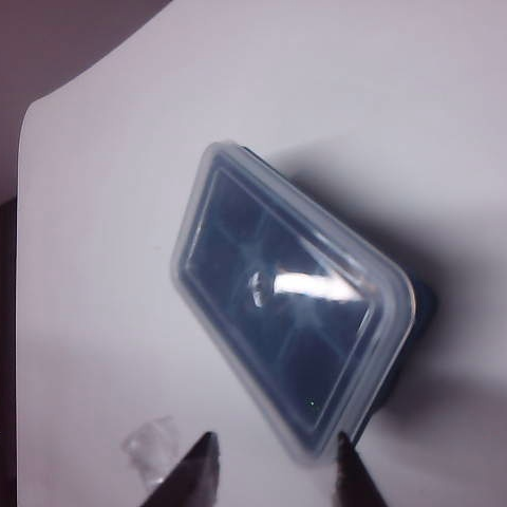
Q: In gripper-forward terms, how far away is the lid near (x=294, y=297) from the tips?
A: About 7.1 cm.
